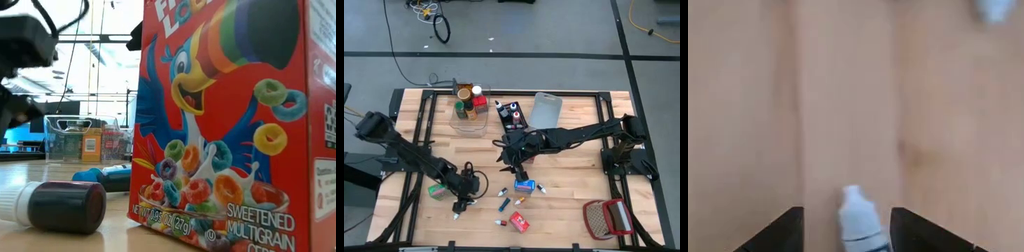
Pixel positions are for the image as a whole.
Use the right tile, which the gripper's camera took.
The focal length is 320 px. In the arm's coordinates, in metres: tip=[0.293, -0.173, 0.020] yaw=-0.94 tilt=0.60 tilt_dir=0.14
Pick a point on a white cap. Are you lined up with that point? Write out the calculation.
White cap: at (858, 217)
Going straight down, the gripper lands at: (824, 223)
Gap right in the image: about 0.009 m
Gap up in the image: about 0.002 m
Image right, in the arm's axes = (cos(yaw), sin(yaw)) = (cos(-0.94), sin(-0.94)) = (0.590, -0.808)
Image up, in the arm's axes = (-sin(yaw), cos(yaw)) = (0.808, 0.590)
Move = gap right * image right + gap up * image up = 0.009 * (0.590, -0.808) + 0.002 * (0.808, 0.590) = (0.007, -0.006) m
Goal = tip + move = (0.293, -0.173) + (0.007, -0.006) = (0.300, -0.179) m
Distance to move = sqrt(0.007^2 + (-0.006)^2) = 0.009 m
Lined up (within 0.02 m)? 0.009 < 0.02, so yes
